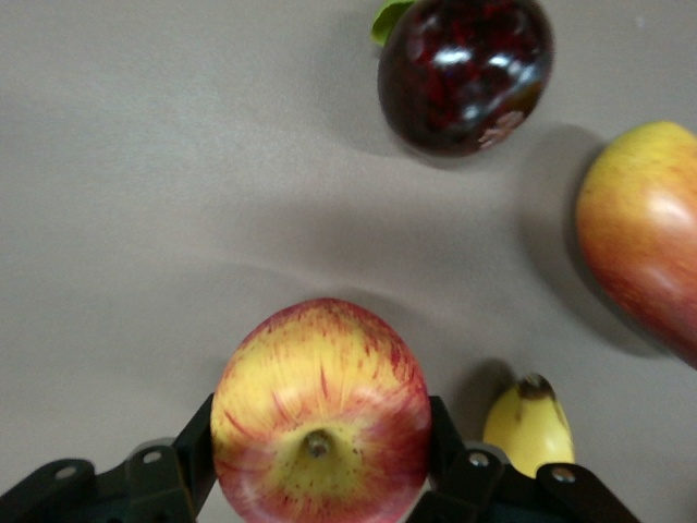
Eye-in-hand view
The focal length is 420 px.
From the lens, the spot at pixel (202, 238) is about 19 cm away.
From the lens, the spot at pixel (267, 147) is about 19 cm away.
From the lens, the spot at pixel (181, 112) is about 18 cm away.
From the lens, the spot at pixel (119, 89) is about 18 cm away.
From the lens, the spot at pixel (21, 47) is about 18 cm away.
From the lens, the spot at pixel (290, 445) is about 13 cm away.
